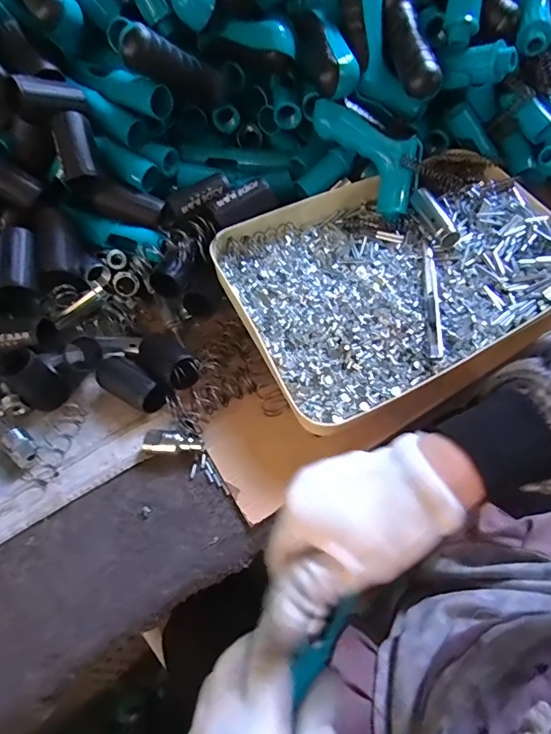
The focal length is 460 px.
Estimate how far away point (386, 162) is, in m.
0.444
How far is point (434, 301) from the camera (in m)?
0.411
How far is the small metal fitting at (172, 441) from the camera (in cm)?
40.3
